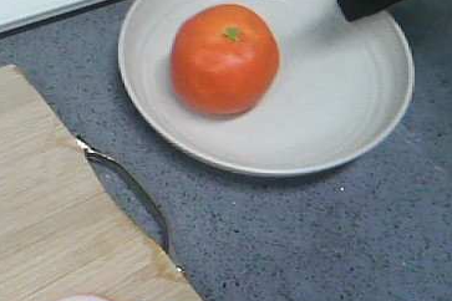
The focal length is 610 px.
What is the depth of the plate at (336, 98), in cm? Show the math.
Real size ≈ 20.4 cm
Edge pixels: (120, 65), (412, 65)
Size in the image = 412 - 120 = 292 px
Depth = focal length × real size / size in the image = 610 × 20.4 / 292 = 42.6 cm
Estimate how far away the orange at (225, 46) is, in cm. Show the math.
Real size ≈ 7.1 cm
Edge pixels: (225, 4), (225, 113)
Size in the image = 113 - 4 = 109 px
Depth = focal length × real size / size in the image = 610 × 7.1 / 109 = 39.7 cm
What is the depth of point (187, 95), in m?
0.398
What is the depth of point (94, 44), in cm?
44.1
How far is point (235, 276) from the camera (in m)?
0.349
